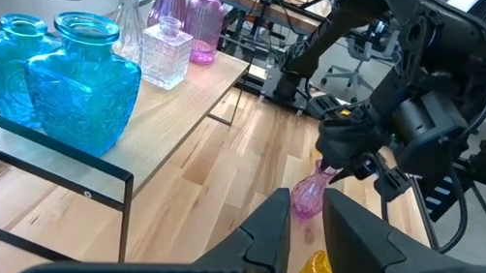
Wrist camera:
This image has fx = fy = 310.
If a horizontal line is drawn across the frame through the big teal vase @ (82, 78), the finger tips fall below it.
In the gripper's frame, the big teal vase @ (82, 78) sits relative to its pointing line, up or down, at 2.2 centimetres up.
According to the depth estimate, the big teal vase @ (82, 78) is 25.1 centimetres from the camera.
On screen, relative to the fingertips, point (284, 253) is lower.
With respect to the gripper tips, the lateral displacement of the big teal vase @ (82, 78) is 17.1 centimetres to the left.
